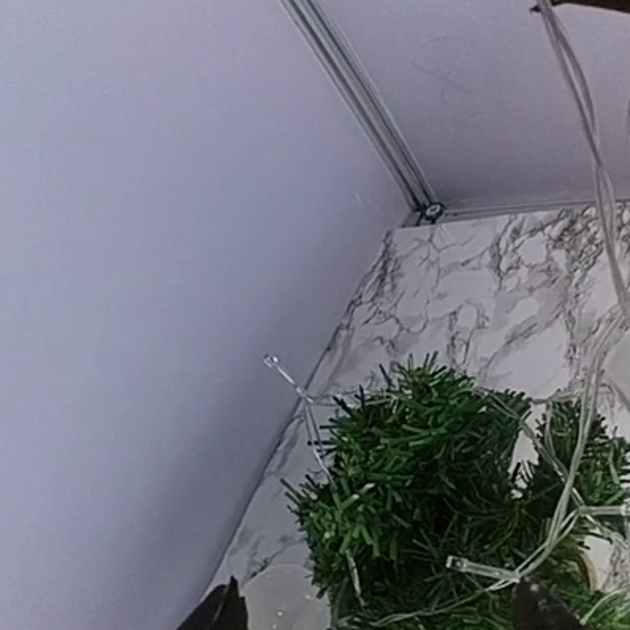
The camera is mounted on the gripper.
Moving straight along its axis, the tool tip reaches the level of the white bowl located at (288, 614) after 24cm.
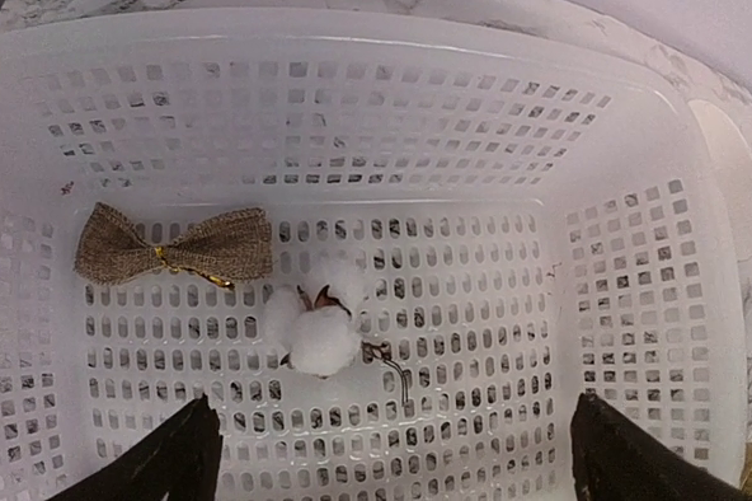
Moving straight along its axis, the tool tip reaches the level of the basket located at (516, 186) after 16cm.
